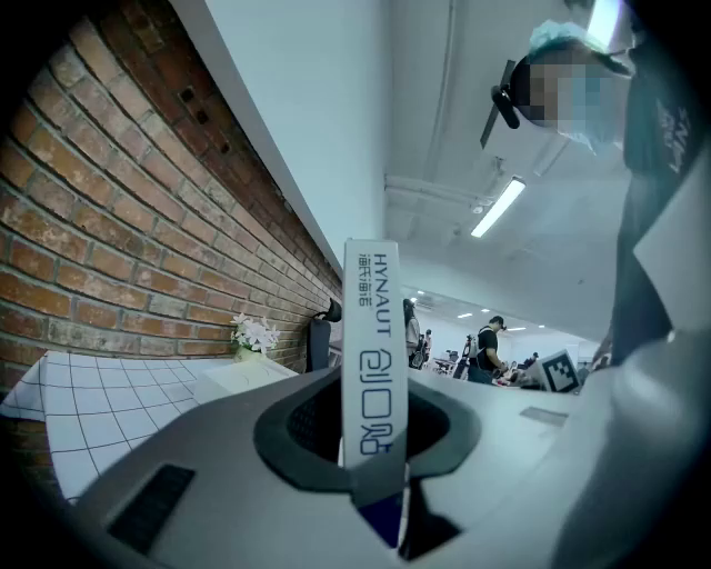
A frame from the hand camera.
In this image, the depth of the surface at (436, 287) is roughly 3.235 metres.
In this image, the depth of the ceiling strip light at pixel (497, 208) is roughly 1.602 metres.
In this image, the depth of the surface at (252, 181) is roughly 0.480 metres.
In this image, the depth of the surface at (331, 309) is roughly 1.225 metres.
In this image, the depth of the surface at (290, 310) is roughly 0.982 metres.
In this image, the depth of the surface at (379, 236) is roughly 2.722 metres.
